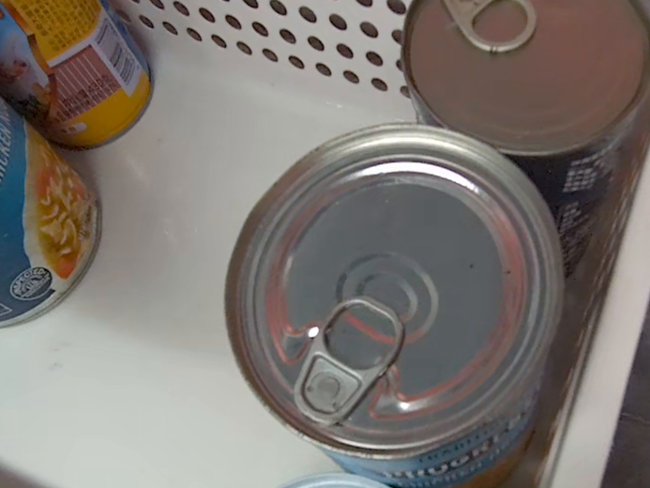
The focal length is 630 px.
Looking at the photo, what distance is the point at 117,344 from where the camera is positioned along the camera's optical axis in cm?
30.0

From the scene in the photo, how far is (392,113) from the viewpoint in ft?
1.033

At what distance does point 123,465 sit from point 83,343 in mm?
58

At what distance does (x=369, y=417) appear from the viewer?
0.148m

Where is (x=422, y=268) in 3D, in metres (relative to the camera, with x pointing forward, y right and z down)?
(0.161, 0.026, 0.006)

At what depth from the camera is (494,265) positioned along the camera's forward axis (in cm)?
15.5

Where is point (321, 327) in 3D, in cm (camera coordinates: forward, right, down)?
(16.1, 0.0, 2.0)

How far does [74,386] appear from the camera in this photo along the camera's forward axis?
29.5 cm

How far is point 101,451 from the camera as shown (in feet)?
0.914

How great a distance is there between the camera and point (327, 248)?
171mm

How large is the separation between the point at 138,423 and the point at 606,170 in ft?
0.693

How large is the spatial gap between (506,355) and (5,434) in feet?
0.783

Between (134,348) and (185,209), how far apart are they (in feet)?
0.220

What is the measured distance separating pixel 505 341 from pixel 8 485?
23.2 centimetres

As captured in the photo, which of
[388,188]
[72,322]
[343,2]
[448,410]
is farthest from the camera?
[72,322]

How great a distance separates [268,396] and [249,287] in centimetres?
2.8

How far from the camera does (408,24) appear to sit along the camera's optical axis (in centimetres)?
19.6

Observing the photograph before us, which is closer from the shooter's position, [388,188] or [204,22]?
[388,188]

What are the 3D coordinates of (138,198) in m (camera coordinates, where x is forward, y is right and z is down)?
(0.334, -0.088, -0.019)

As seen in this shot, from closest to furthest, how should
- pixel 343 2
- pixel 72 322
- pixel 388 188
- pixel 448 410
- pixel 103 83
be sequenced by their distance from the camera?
1. pixel 448 410
2. pixel 388 188
3. pixel 343 2
4. pixel 72 322
5. pixel 103 83

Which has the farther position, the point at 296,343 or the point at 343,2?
the point at 343,2

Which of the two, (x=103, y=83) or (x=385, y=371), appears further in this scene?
(x=103, y=83)

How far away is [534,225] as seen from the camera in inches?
6.06
